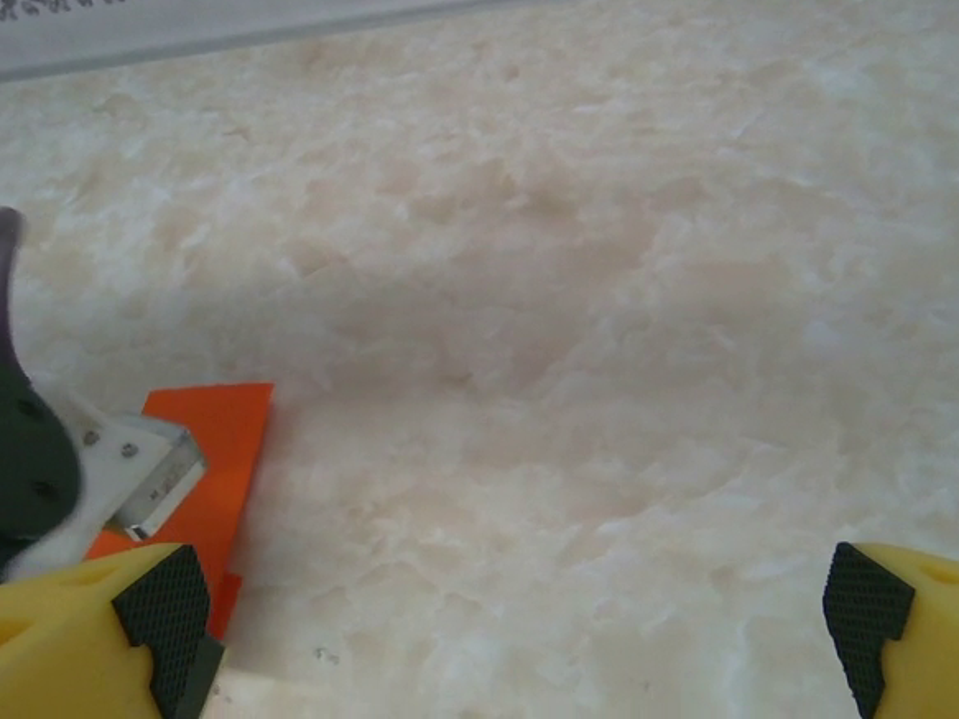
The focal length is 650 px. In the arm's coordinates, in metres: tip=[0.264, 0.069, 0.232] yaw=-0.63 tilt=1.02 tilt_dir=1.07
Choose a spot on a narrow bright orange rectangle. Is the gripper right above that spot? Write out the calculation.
Narrow bright orange rectangle: pixel (226, 415)
Where the gripper would land: (618, 681)
Error right in the picture ≈ -0.210 m
Error up in the picture ≈ 0.137 m
Picture right, in the arm's axes = (cos(yaw), sin(yaw)) = (cos(-0.63), sin(-0.63)) = (0.808, -0.589)
Picture up, in the arm's axes = (-sin(yaw), cos(yaw)) = (0.589, 0.808)
Move = error right × picture right + error up × picture up = -0.210 × (0.808, -0.589) + 0.137 × (0.589, 0.808) = (-0.089, 0.234) m
Target = tip + move = (0.264, 0.069) + (-0.089, 0.234) = (0.175, 0.303) m
Distance to move = √((-0.089)² + 0.234²) = 0.250 m
Lined up (within 0.02 m)? 0.250 ≥ 0.02, so no
